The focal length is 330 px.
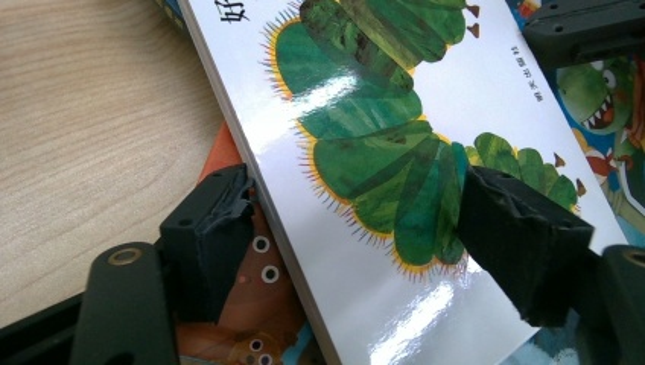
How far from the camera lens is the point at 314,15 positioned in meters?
0.093

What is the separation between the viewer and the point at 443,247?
0.091 metres

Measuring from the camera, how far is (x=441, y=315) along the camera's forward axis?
87mm

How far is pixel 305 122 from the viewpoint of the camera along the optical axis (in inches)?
3.36

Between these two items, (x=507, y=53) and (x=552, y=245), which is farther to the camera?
(x=507, y=53)

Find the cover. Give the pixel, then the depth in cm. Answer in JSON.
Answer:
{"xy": [381, 137], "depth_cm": 9.2}

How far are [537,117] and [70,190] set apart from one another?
17.2 centimetres

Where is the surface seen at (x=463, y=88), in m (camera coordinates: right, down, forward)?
(0.046, -0.031, 0.107)

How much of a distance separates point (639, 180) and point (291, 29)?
0.638ft

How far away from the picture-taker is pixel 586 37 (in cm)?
13.2

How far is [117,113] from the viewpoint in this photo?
0.117m

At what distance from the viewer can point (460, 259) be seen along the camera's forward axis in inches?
3.63

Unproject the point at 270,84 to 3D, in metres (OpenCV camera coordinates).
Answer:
(-0.013, -0.025, 0.084)

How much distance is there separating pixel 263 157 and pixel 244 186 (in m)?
0.010

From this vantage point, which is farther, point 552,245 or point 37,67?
point 37,67

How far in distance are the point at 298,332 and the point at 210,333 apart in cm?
2.7

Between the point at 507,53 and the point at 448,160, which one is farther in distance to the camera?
the point at 507,53

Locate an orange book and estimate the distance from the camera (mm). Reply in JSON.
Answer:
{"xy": [244, 303], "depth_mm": 100}

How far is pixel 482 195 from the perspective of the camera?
3.16 inches
